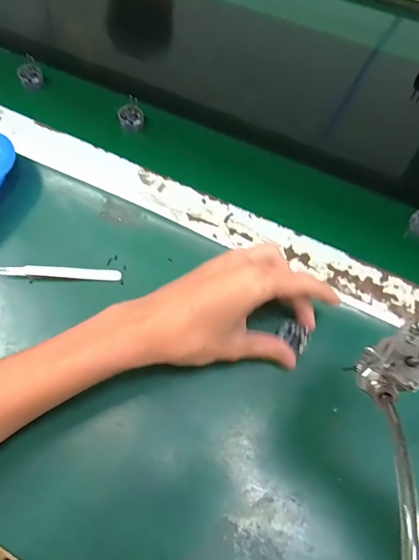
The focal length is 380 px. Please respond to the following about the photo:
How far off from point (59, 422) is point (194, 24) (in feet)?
4.158

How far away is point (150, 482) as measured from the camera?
10.72 inches

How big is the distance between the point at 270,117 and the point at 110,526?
1.312 meters

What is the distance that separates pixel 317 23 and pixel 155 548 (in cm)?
122.1

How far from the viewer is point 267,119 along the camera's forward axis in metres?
1.336

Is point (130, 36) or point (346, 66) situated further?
point (130, 36)

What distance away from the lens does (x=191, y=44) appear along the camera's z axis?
1255 mm

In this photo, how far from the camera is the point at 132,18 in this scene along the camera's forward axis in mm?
1230

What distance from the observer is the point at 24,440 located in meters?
0.283

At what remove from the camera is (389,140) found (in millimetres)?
1125

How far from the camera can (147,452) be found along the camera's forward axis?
281 millimetres

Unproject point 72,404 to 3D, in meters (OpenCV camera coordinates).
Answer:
(-0.112, 0.102, 0.297)

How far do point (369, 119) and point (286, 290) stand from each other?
3.412 feet

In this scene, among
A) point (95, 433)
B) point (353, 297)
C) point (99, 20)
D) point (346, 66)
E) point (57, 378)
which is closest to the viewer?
point (57, 378)

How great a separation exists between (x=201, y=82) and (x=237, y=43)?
0.181 meters

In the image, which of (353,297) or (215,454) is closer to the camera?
(215,454)

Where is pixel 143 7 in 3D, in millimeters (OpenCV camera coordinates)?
(-201, -807, 1203)

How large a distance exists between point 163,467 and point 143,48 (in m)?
1.384

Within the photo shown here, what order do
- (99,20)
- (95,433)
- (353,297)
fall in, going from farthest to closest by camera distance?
(99,20), (353,297), (95,433)

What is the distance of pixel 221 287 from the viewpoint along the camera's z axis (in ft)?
0.835

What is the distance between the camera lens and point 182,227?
0.370m

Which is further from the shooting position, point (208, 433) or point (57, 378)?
point (208, 433)

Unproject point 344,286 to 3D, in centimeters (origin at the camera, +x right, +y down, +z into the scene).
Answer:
(12.2, 0.7, 35.1)
